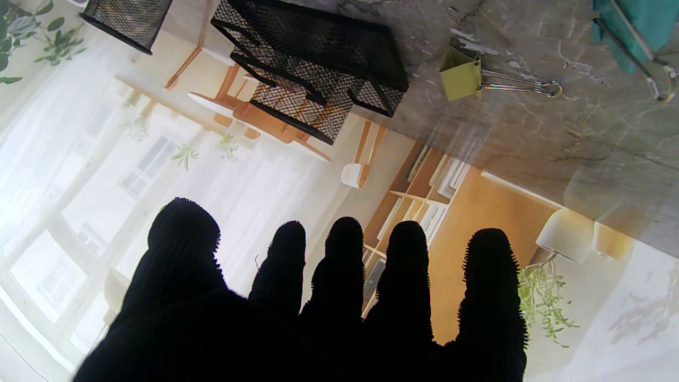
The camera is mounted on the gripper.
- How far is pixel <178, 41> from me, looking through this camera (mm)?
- 747 mm or so.
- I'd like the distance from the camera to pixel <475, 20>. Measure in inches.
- Its depth is about 7.1 in.
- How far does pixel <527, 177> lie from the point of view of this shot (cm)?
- Roughly 43.2 cm from the viewpoint.
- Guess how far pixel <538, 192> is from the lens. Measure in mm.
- Depth: 484 mm.
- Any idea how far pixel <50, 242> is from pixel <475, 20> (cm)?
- Around 90.5 cm, point to point.
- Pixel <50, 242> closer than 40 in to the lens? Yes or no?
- Yes.
